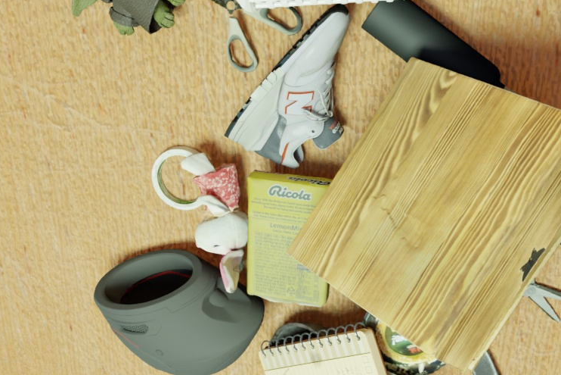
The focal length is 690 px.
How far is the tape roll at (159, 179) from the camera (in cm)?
102.7
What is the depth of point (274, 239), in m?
0.929
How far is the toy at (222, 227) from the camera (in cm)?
97.9
